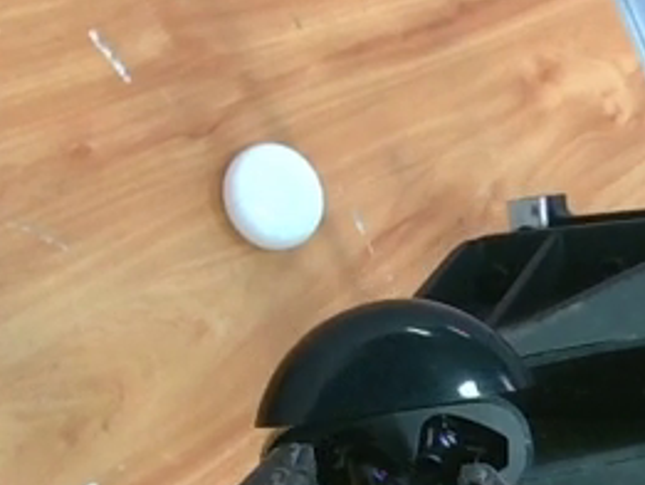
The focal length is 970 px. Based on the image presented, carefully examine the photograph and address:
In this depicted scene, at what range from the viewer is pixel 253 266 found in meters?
0.46

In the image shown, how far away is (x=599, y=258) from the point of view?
22.6cm

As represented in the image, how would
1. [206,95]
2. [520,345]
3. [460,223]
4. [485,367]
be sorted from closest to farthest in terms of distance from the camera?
1. [485,367]
2. [520,345]
3. [206,95]
4. [460,223]

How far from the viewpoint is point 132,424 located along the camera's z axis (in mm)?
403

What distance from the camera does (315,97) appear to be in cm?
50.2

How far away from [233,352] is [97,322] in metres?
0.06

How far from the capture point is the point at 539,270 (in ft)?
0.73

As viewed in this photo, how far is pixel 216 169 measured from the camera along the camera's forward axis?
18.02 inches

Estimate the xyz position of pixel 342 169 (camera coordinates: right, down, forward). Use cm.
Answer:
(1.1, -3.6, 50.0)

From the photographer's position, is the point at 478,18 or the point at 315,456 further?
the point at 478,18

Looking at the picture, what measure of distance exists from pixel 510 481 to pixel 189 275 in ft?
0.93

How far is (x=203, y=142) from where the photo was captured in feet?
1.50

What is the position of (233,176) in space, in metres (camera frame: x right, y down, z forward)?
(-0.040, -0.029, 0.446)

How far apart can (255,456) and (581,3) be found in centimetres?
39.3

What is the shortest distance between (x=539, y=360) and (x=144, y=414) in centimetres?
25.1

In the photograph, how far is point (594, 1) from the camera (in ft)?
2.17

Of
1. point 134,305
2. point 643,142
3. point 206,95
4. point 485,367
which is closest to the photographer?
point 485,367

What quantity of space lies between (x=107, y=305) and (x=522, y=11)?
1.119 feet

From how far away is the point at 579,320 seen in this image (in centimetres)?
19.1

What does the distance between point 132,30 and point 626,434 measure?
0.32 metres

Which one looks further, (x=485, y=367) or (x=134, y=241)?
(x=134, y=241)

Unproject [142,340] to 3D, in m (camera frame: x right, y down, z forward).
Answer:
(-0.077, 0.042, 0.415)

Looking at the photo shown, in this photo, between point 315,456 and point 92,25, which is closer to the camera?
point 315,456
